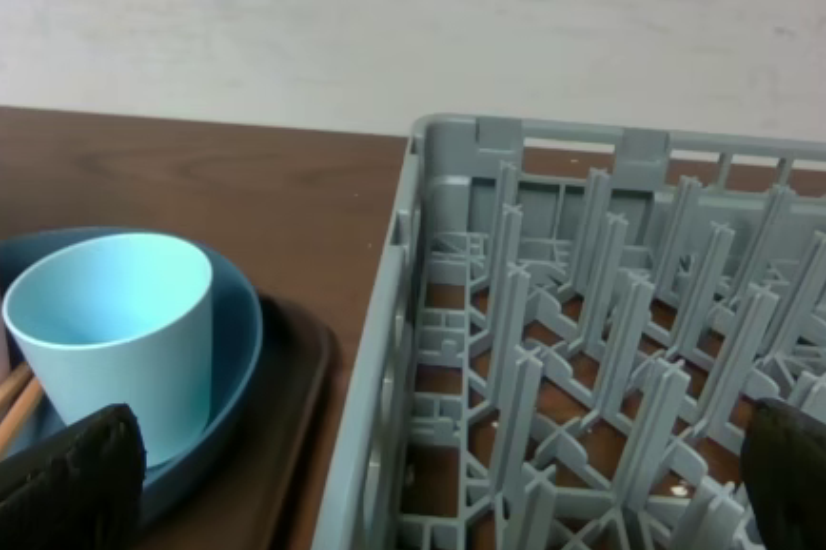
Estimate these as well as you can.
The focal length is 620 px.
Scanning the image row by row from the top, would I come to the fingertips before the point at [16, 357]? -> No.
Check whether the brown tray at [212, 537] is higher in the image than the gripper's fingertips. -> No.
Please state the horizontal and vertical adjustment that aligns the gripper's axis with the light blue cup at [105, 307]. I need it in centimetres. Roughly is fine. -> 15 centimetres left; 8 centimetres down.
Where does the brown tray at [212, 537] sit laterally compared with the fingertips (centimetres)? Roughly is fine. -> 9 centimetres left.
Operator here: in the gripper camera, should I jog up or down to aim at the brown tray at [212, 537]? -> Down.
